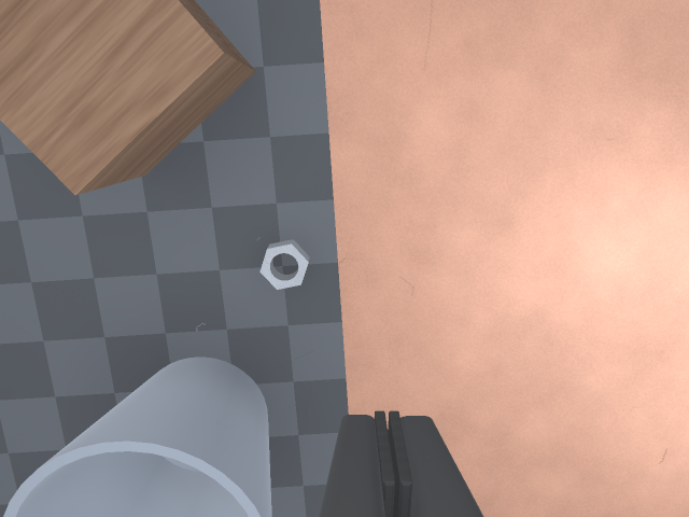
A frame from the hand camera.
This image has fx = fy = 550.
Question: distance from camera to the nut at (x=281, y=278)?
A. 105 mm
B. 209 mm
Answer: B.

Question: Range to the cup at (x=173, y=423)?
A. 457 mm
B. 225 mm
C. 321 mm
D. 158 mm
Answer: D.

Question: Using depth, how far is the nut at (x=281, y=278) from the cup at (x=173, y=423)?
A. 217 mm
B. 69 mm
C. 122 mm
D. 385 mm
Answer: B.

